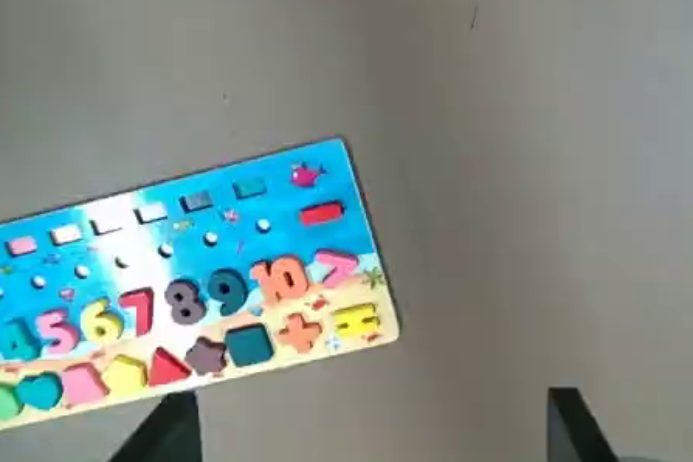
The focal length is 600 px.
For the pink block at column 84, row 382, the width is 1.4 in.
Along the camera's viewing axis, the board at column 231, row 272 is 19.1 in out.
The distance from the board at column 231, row 272 to the printed pink fish at column 304, row 179 is 3.9 in.
